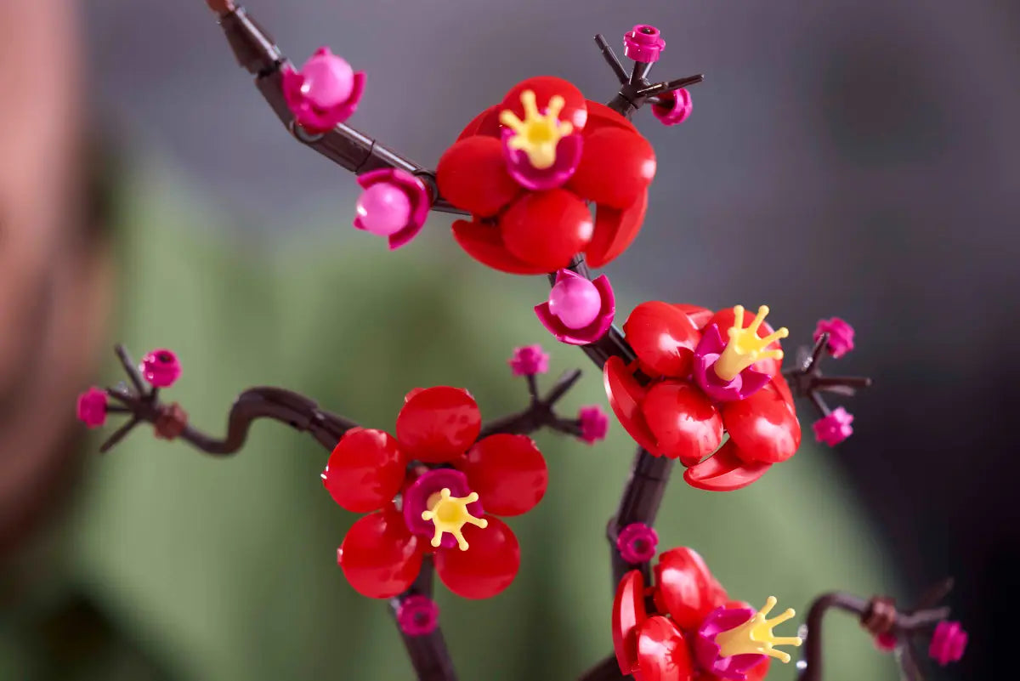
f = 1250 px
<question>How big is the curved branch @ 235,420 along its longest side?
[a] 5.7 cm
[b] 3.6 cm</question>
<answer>a</answer>
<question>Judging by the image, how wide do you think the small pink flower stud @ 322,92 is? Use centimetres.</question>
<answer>1.5 cm</answer>
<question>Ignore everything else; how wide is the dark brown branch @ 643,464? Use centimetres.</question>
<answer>0.8 cm</answer>
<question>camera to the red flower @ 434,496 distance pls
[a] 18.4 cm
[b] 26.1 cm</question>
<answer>b</answer>
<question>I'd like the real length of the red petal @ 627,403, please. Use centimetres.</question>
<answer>2.1 cm</answer>
